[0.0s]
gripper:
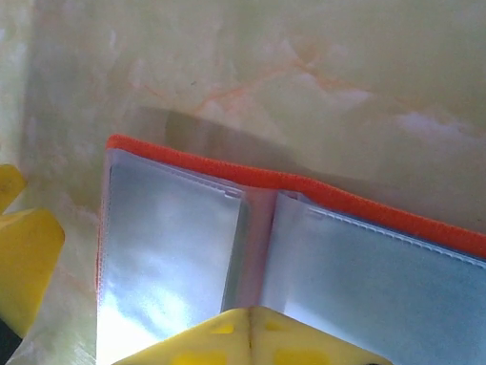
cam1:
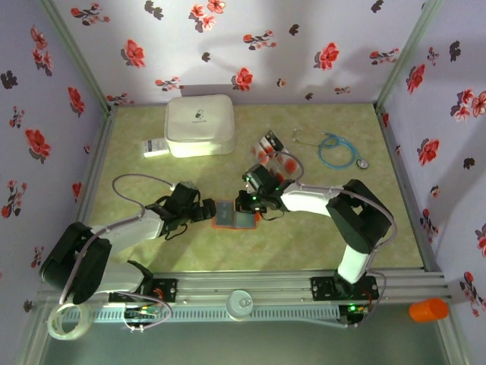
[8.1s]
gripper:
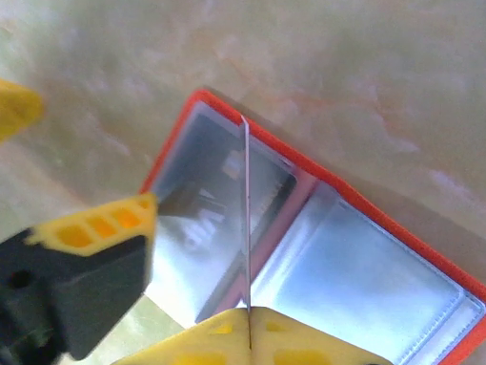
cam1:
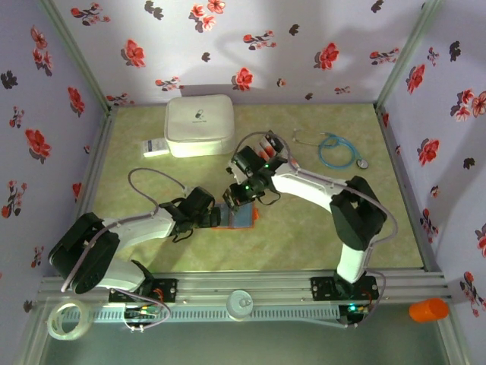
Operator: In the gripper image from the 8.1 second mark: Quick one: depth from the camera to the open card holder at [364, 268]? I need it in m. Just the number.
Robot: 0.145
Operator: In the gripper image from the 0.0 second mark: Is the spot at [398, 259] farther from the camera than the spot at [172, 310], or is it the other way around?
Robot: spot at [172, 310]
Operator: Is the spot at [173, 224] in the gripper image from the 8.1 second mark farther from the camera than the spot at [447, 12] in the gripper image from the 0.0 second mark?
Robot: Yes
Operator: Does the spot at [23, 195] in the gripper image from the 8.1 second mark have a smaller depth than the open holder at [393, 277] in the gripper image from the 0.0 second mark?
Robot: No
